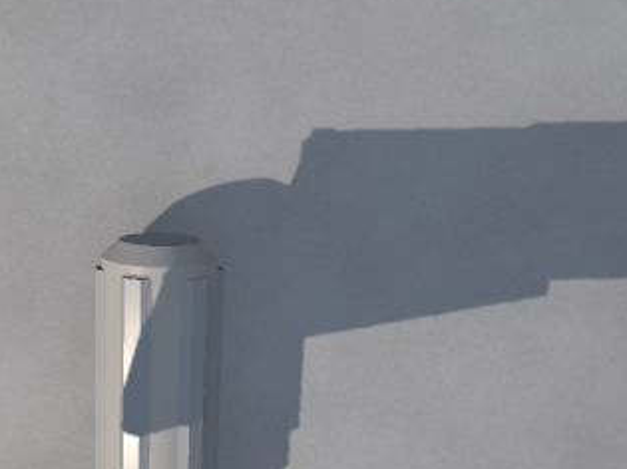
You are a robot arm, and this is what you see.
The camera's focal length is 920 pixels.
The screwdriver at pixel (158, 396) is at a depth of 6.0 inches.
The point at (442, 241) is at a depth of 6.9 inches.
The point at (209, 410) is at a depth of 6.3 inches.
The point at (64, 90) is at a depth of 6.4 inches.
The point at (522, 132) is at a depth of 6.9 inches.
The point at (490, 58) is at a depth of 6.8 inches.
